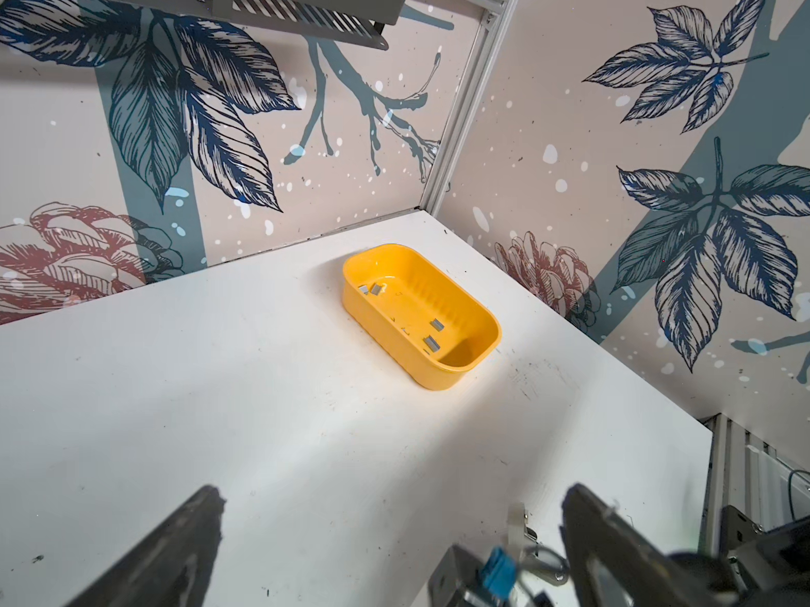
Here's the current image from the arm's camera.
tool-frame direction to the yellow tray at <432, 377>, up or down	Down
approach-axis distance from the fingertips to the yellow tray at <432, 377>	31.2cm
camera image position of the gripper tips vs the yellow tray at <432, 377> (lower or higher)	Lower
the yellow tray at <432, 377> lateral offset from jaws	Right 6.2cm
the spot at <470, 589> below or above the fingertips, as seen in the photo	Below
